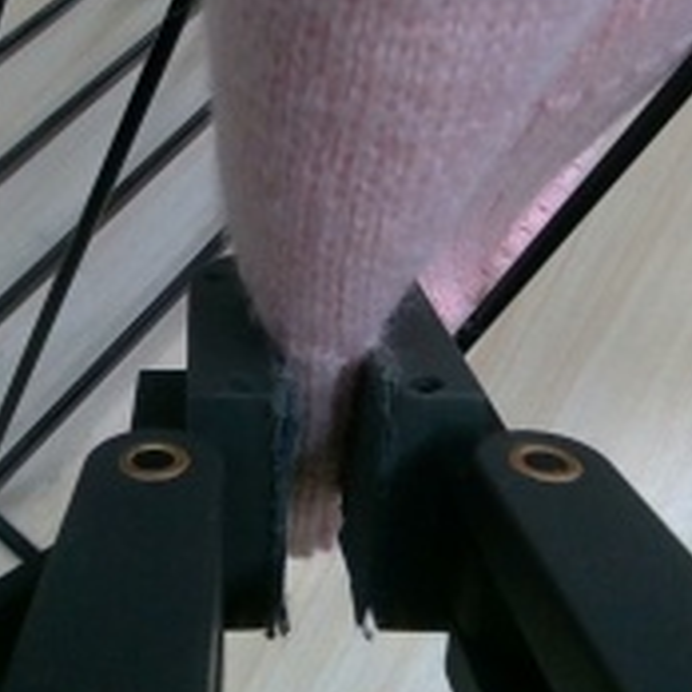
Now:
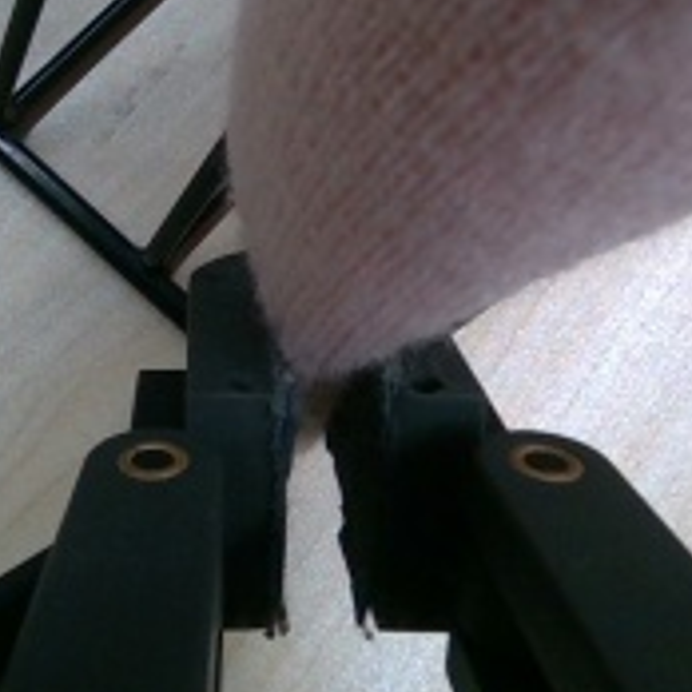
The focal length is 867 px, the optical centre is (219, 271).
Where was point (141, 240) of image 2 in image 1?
hidden
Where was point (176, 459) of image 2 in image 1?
on the gripper
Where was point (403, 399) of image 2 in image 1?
on the gripper
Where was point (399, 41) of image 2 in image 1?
on the gripper
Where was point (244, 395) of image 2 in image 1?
on the gripper
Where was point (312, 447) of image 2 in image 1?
hidden
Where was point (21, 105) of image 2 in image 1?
out of view
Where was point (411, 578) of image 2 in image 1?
on the gripper
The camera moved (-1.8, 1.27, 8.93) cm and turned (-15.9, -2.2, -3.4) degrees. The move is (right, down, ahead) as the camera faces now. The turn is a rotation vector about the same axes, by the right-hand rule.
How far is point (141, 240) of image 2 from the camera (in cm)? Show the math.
In image 1: hidden, so can't triangulate
Depth by eye ≈ 13.3 cm
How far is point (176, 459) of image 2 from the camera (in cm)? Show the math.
In image 1: it moves with the camera, so can't triangulate
Depth by eye ≈ 7.2 cm
